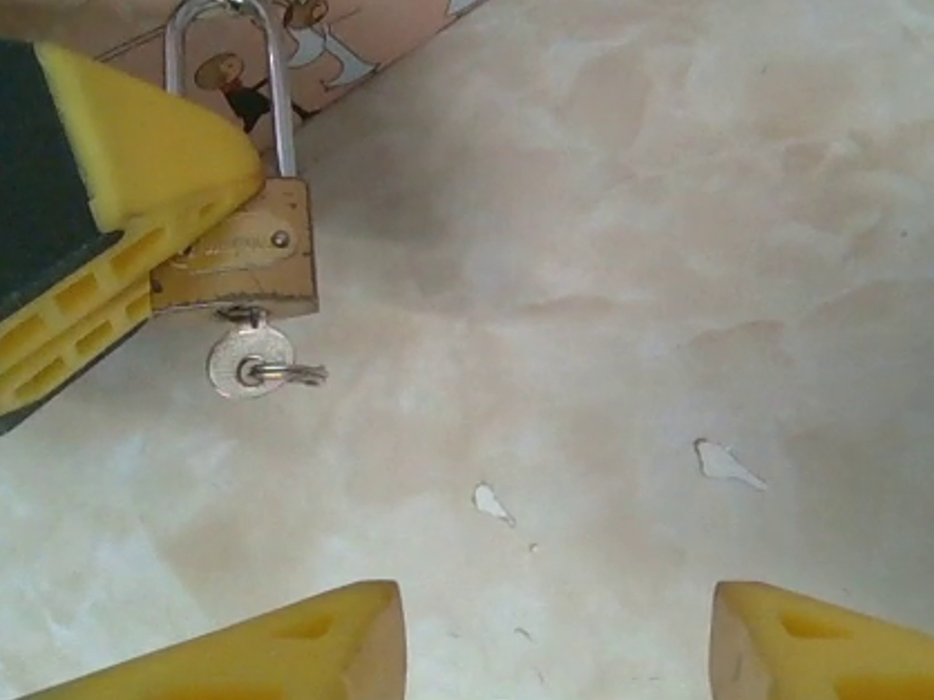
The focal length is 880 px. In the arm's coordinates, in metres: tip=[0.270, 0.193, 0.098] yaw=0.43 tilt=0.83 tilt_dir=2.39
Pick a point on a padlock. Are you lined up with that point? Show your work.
Padlock: pixel (251, 262)
Where the gripper would land if lowered straight down: (729, 599)
Error right in the picture ≈ -0.074 m
Error up in the picture ≈ 0.061 m
Picture right, in the arm's axes = (cos(yaw), sin(yaw)) = (cos(0.43), sin(0.43)) = (0.909, 0.417)
Picture up, in the arm's axes = (-sin(yaw), cos(yaw)) = (-0.417, 0.909)
Move = error right × picture right + error up × picture up = -0.074 × (0.909, 0.417) + 0.061 × (-0.417, 0.909) = (-0.093, 0.025) m
Target = tip + move = (0.270, 0.193) + (-0.093, 0.025) = (0.177, 0.218) m
Length of the move = √((-0.093)² + 0.025²) = 0.096 m
Lined up (within 0.02 m)? 0.096 ≥ 0.02, so no
